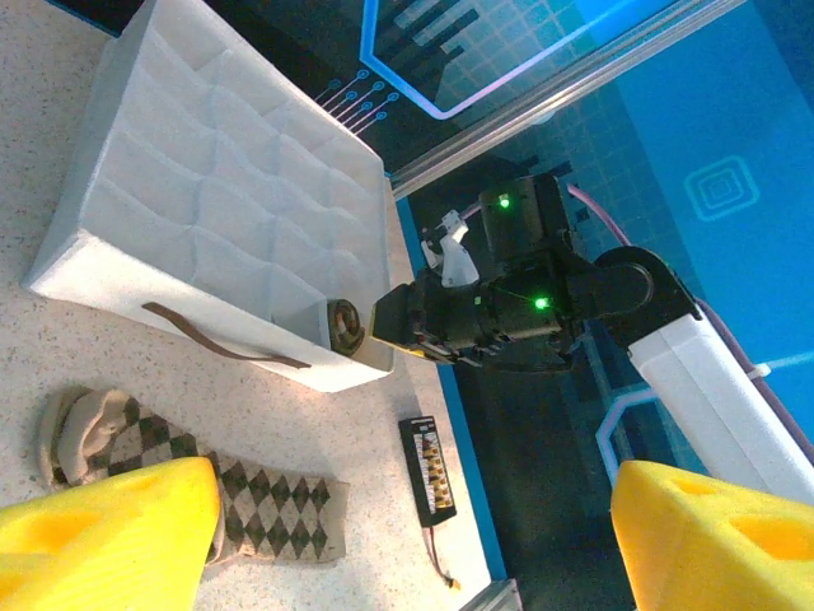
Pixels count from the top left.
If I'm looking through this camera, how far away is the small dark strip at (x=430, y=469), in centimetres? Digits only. 68.4
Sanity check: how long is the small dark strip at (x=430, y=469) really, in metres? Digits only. 0.142
